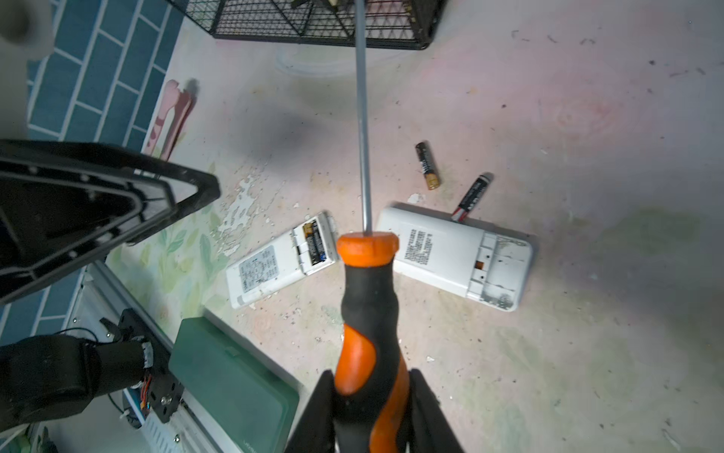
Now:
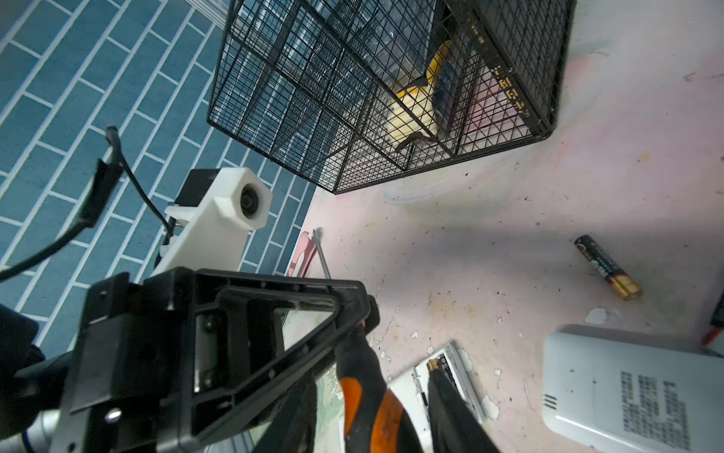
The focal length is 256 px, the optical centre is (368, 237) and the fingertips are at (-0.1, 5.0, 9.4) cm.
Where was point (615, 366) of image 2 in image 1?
[410, 226]
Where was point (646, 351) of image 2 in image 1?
[427, 218]
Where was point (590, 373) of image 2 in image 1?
[398, 230]
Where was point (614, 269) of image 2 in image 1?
[429, 169]
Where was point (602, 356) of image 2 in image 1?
[406, 221]
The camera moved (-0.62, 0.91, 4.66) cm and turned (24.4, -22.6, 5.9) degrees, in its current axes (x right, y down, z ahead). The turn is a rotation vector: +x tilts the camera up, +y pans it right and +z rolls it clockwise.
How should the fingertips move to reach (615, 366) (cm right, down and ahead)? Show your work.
In image 1: (410, 226)
Lens distortion: small
Without the rotation = (410, 226) rotated by (-24.4, 22.6, -5.9) degrees = (543, 338)
Disparity in x = 543 - 615 = -72 px
Pixels from centre = 543 - 368 = 175 px
Depth = (focal length * move right - pixels from centre * move ahead) / disparity = (256 * (-0.62) - 175 * 4.66) / (-72) = (-158.72 - 815.5) / (-72) = -974.22 / (-72) = 13.5 cm
Right of the camera: about 13.1 cm
Down from the camera: about 6.4 cm
From the fingertips = (right, down, depth) - fingertips = (13.1, 6.4, 13.5) - (-0.1, 5.0, 9.4) = (13.2, 1.4, 4.1) cm
Would closing now pinch that exact spot? no
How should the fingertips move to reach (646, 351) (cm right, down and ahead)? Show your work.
In image 1: (427, 218)
Lens distortion: small
Without the rotation = (427, 218) rotated by (-24.4, 22.6, -5.9) degrees = (565, 326)
Disparity in x = 565 - 646 = -81 px
Pixels from centre = 565 - 368 = 197 px
Depth = (focal length * move right - pixels from centre * move ahead) / disparity = (256 * (-0.62) - 197 * 4.66) / (-81) = (-158.72 - 918.02) / (-81) = -1076.74 / (-81) = 13.3 cm
Right of the camera: about 14.6 cm
Down from the camera: about 5.6 cm
From the fingertips = (right, down, depth) - fingertips = (14.6, 5.6, 13.3) - (-0.1, 5.0, 9.4) = (14.7, 0.6, 3.9) cm
Would closing now pinch that exact spot? no
